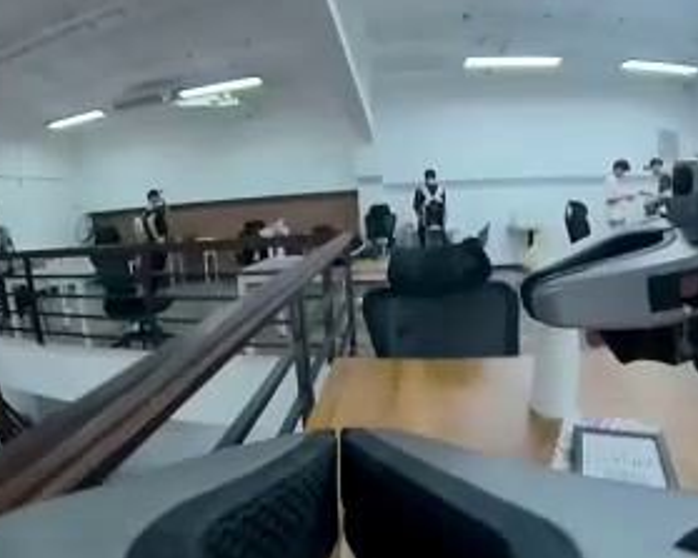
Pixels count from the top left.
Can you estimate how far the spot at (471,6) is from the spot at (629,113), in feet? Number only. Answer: 11.7
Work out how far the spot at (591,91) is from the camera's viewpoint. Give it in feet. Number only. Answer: 17.2
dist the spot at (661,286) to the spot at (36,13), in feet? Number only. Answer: 17.6
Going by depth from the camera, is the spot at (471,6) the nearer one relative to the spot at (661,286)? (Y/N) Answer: N
